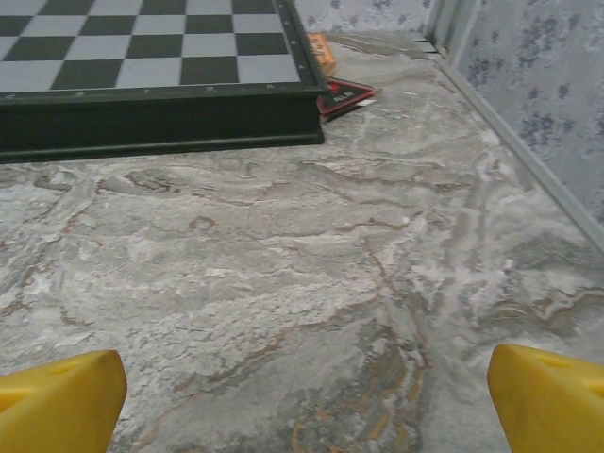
In this image, the depth of the chessboard seen at 151,57 is roughly 26.4 centimeters.
From where the picture was taken, the small red-and-black scrap seen at 344,94 is about 30.7 centimeters away.
A straight line from the chessboard seen at 151,57 to the small red-and-black scrap seen at 344,94 would be 15.1 centimeters long.
Between the point at 498,136 and the point at 328,307, the one that comes first in depth is the point at 328,307.
From the camera's viewpoint, the closer of the point at 107,39 and the point at 159,231 is the point at 159,231.
A straight line from the point at 159,231 to the point at 498,136 would be 26.8 centimeters long.
